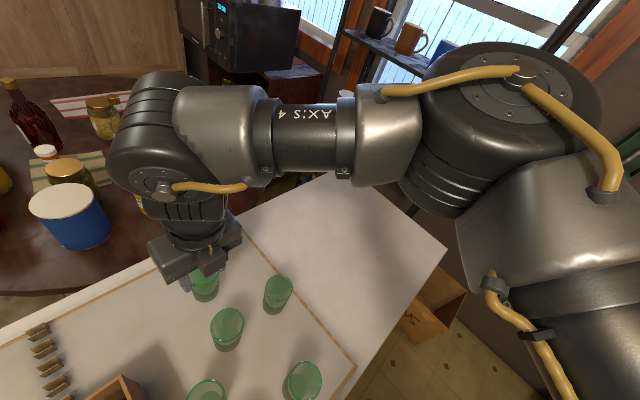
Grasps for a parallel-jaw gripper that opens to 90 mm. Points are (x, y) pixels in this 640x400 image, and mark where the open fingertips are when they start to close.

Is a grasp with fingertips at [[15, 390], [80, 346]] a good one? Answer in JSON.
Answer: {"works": true}

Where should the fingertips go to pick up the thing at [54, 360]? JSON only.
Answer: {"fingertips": [[27, 392], [72, 344]]}

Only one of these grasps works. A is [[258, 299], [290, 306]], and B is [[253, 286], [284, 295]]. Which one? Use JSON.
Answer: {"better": "A", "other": "slips"}

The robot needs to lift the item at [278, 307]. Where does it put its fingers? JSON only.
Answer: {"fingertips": [[258, 294], [289, 313]]}

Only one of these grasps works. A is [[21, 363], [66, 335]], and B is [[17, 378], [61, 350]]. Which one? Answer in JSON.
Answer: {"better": "A", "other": "slips"}

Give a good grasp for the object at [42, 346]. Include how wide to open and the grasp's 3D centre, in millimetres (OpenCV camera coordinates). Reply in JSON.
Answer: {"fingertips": [[11, 364], [75, 335]], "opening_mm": 68, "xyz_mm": [-409, 222, 362]}

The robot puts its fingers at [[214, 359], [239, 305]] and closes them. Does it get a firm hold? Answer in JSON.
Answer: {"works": true}

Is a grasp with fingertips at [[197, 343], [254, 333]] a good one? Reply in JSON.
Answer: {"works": true}

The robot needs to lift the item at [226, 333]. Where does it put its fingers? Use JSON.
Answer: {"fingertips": [[203, 335], [249, 326]]}

